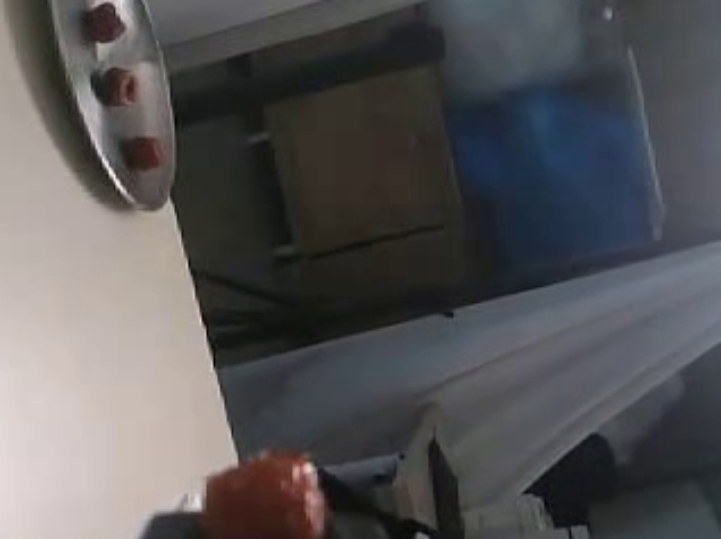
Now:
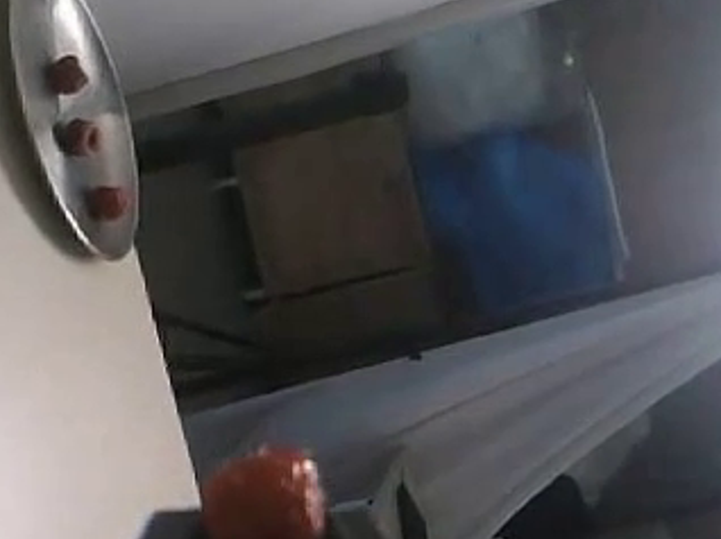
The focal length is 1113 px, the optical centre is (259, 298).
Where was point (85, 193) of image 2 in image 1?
[122, 143]
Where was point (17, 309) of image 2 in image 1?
[55, 258]
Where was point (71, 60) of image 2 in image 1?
[108, 7]
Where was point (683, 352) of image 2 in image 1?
[720, 311]
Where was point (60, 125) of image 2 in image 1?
[97, 74]
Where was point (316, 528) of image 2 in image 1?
on the gripper
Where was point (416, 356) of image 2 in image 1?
[447, 314]
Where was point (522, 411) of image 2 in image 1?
[554, 369]
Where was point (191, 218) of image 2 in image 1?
[222, 174]
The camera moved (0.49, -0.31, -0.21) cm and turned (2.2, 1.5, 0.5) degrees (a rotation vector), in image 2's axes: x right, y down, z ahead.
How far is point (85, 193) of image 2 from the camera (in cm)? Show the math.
Same point in image 1: (122, 143)
Lens distortion: small
With the camera's turn undone = (122, 143) rotated by (-2.2, -1.5, -0.5) degrees = (92, 187)
Disparity in x = 92 − 85 = 7 px, too small to triangulate
Estimated depth ≈ 74.3 cm
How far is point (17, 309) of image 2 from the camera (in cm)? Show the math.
Same point in image 1: (55, 258)
Lens distortion: small
With the camera's turn undone = (55, 258) rotated by (-2.2, -1.5, -0.5) degrees = (25, 303)
Disparity in x = 25 − 17 = 8 px, too small to triangulate
Estimated depth ≈ 60.2 cm
